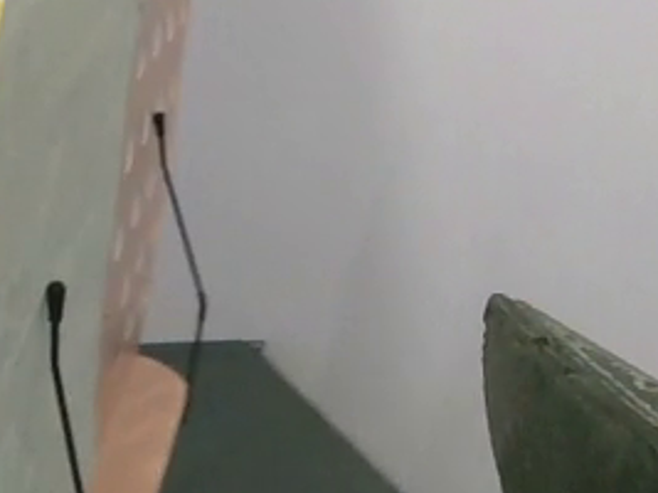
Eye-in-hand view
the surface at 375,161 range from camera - 39.4 inches.
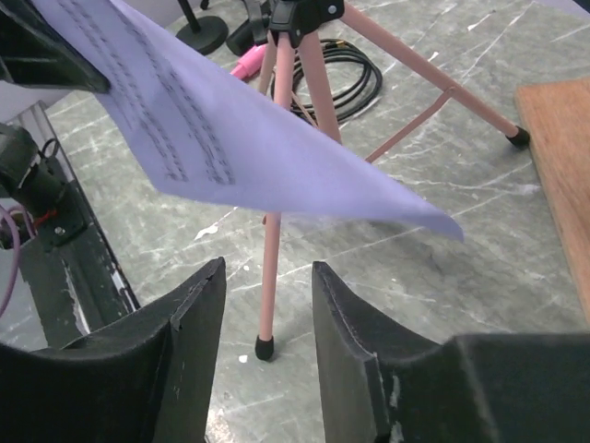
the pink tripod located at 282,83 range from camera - 11.9 inches.
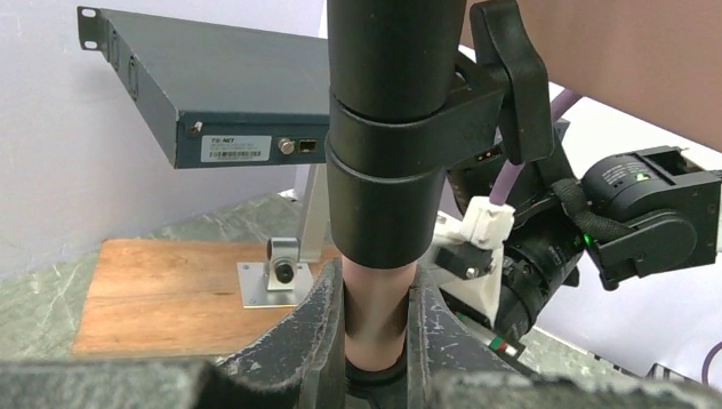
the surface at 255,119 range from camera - 14.1 inches.
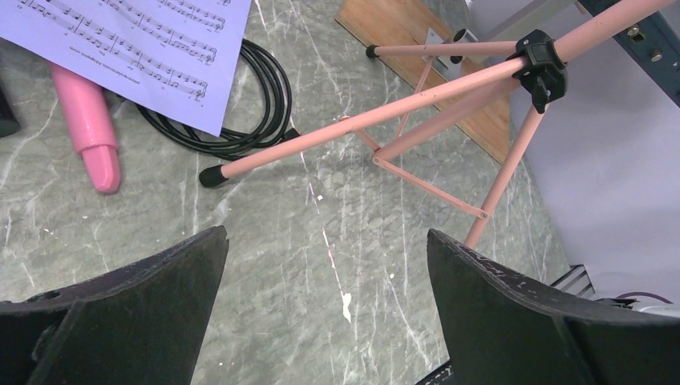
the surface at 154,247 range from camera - 12.3 inches.
